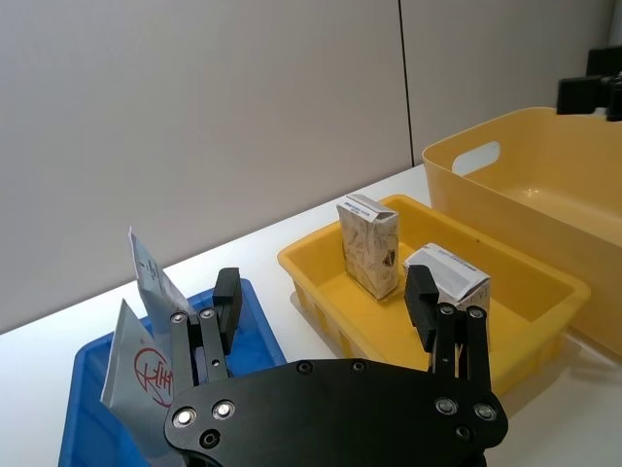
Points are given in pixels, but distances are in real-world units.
Length of the straight line joining point (274, 376) and point (98, 413)? Answer: 0.327 m
Please report the distance between the lens and point (224, 52). Answer: 0.486 m
For this image, is point (155, 258) less than 0.9 m away from the camera? Answer: yes
